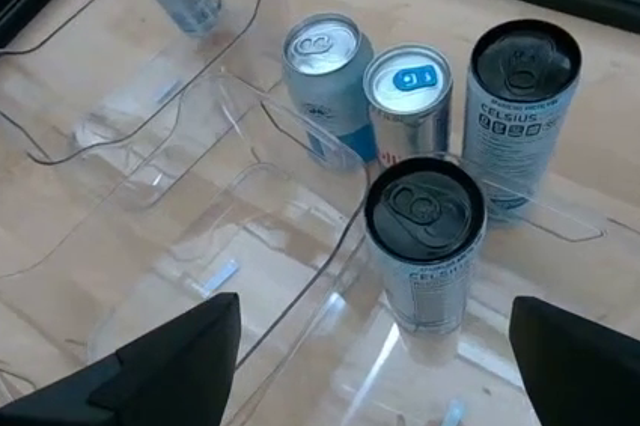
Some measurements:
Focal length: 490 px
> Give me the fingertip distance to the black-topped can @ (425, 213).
About 12.4cm
